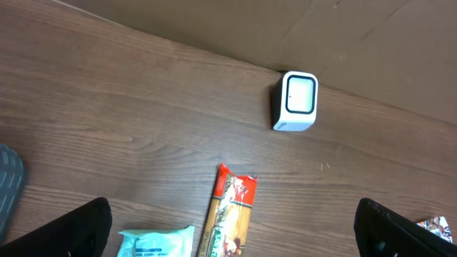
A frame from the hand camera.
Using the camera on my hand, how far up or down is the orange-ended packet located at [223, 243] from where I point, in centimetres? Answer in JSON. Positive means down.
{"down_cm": 30.6}

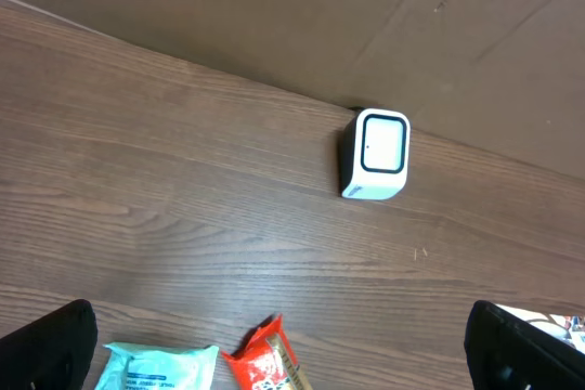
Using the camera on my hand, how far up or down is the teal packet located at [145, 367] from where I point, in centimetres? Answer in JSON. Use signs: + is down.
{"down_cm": 28.3}

